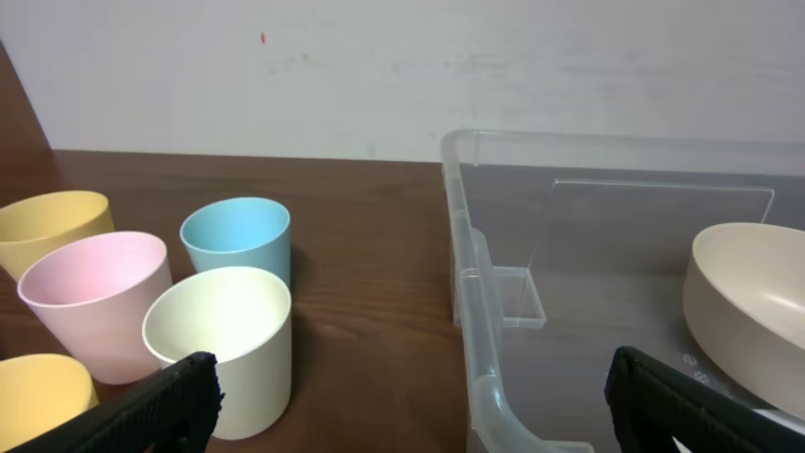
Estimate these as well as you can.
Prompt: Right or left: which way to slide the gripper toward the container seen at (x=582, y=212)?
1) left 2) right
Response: 2) right

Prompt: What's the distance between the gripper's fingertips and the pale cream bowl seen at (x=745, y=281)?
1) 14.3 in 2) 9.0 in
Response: 1) 14.3 in

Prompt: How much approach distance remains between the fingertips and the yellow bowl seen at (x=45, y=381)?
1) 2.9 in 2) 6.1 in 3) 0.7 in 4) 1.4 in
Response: 1) 2.9 in

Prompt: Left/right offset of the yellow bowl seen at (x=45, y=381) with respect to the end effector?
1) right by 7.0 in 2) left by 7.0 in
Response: 2) left by 7.0 in

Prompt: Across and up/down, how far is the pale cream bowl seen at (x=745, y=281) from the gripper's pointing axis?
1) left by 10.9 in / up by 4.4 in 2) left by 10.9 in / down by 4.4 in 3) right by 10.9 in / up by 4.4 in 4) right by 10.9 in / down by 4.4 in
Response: 4) right by 10.9 in / down by 4.4 in

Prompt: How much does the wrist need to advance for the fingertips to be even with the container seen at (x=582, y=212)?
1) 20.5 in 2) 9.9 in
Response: 2) 9.9 in

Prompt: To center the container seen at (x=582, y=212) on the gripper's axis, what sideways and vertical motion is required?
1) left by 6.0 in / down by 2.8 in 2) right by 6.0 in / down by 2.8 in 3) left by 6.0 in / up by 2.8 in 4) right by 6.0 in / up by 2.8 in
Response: 2) right by 6.0 in / down by 2.8 in

